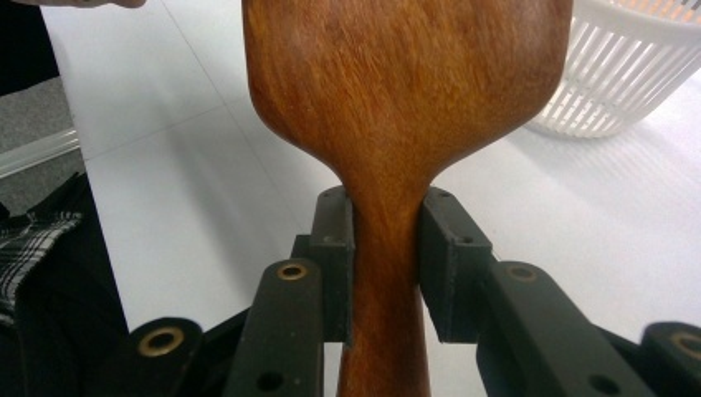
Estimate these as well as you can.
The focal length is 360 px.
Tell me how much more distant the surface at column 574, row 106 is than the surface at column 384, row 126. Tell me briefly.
Roughly 6.2 in farther from the camera.
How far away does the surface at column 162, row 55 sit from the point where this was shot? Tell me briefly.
12.7 in, roughly.
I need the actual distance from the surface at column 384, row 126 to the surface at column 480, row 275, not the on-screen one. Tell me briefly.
Straight line: 1.5 in.
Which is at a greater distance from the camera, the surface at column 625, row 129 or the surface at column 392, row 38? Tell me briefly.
It's the surface at column 625, row 129.
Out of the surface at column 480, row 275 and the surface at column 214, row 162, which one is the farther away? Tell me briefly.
It's the surface at column 214, row 162.
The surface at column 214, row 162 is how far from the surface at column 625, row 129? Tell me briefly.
It comes to 12.1 in.
